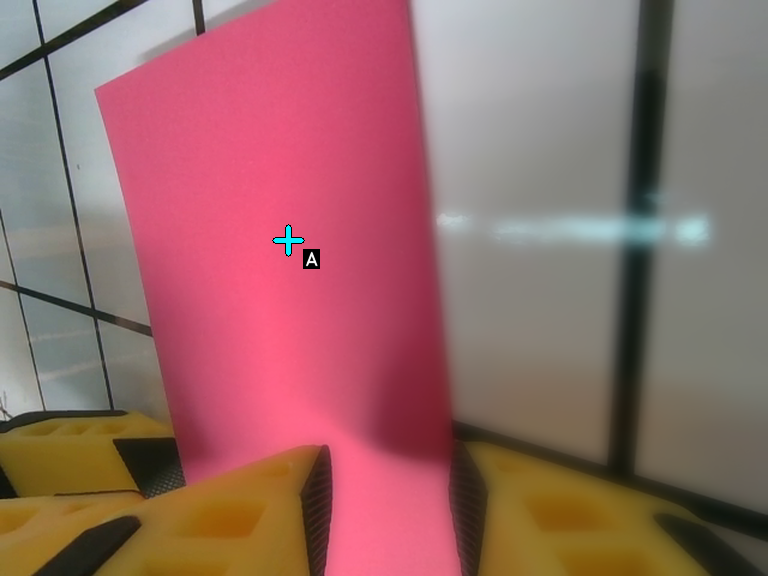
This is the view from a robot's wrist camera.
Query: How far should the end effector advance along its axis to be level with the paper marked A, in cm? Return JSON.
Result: {"answer_cm": 3.2}
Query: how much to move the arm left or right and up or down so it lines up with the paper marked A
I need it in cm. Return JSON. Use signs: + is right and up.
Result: {"right_cm": -2.3, "up_cm": 3.6}
